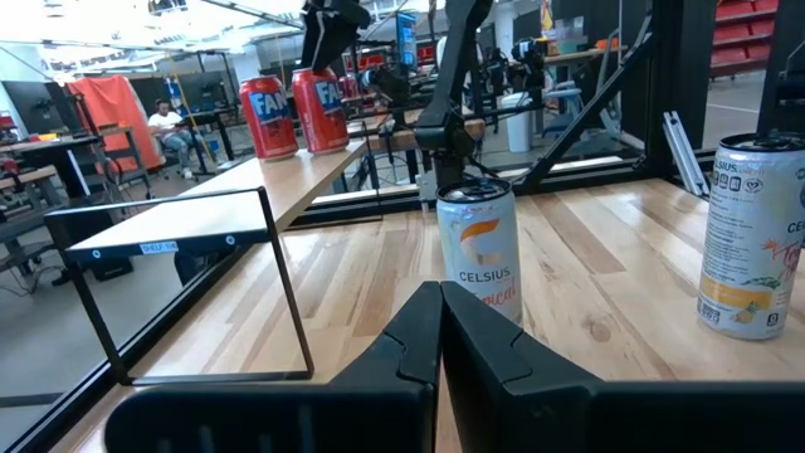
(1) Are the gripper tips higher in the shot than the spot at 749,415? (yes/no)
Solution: yes
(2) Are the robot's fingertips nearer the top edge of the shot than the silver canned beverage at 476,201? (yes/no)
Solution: no
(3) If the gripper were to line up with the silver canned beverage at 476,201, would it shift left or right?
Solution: right
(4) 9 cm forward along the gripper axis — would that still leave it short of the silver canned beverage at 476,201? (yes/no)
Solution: yes
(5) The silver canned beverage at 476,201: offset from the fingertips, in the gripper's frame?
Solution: right 3.8 cm; down 2.2 cm; forward 17.2 cm
